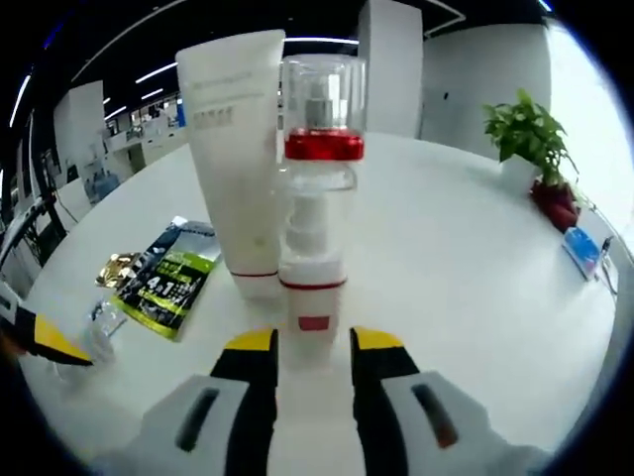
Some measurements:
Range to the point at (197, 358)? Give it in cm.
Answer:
11.6 centimeters.
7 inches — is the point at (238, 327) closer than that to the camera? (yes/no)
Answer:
yes
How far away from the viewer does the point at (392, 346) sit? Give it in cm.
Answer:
It's about 7.9 centimeters away.
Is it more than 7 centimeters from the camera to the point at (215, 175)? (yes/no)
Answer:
yes
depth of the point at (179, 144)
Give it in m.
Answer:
I'd say 1.958 meters.
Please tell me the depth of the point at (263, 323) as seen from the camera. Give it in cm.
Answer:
It's 14.7 centimeters away.
